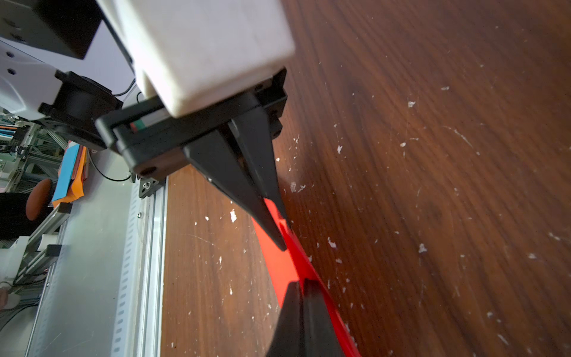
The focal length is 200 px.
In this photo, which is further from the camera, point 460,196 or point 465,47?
point 465,47

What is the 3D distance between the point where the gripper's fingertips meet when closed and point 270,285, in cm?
10.0

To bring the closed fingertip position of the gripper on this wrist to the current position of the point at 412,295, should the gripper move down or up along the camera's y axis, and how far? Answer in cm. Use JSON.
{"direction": "down", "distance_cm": 1.9}

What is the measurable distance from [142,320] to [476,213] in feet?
1.288

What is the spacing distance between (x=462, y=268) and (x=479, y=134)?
0.271 feet

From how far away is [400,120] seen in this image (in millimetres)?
163

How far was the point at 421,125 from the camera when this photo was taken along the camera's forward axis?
15.4 centimetres

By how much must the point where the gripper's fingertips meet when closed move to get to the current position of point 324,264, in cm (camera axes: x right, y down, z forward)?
(2.4, 1.4, 6.9)

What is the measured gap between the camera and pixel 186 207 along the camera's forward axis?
0.955 feet

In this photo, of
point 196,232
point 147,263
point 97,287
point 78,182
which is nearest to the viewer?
point 196,232

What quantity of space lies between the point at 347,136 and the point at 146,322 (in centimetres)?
34.3

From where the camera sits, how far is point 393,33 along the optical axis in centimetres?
18.8

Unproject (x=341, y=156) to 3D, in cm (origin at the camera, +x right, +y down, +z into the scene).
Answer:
(4.2, -2.0, 18.1)

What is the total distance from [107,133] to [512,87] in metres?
0.237

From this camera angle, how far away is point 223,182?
10.8 cm

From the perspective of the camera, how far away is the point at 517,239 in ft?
0.367

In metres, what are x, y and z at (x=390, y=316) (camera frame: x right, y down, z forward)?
(0.063, 0.085, 0.133)

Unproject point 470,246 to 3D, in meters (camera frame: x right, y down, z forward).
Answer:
(0.107, 0.038, 0.121)

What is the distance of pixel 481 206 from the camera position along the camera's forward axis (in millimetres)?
124

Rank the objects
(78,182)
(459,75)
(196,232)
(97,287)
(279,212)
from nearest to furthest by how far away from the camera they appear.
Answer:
1. (279,212)
2. (459,75)
3. (196,232)
4. (97,287)
5. (78,182)

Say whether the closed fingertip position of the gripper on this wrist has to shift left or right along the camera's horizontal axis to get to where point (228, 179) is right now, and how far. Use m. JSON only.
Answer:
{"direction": "left", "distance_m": 0.037}

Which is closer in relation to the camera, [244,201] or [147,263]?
[244,201]

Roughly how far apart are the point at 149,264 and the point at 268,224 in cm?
29.4

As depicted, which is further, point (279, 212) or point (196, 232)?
point (196, 232)

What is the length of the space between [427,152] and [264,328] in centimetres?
19.1

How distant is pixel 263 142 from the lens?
4.53 inches

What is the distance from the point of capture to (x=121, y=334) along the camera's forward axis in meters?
0.294
